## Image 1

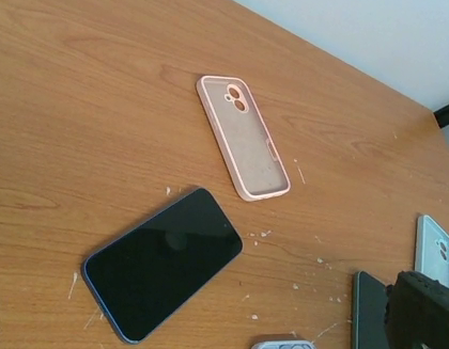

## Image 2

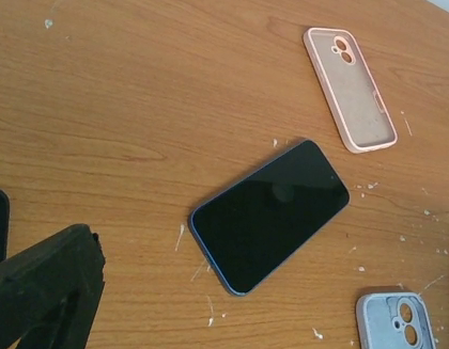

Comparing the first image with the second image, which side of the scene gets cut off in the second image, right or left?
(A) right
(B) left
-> A
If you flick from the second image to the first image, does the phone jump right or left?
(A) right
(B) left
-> B
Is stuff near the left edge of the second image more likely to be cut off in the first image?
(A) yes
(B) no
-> A
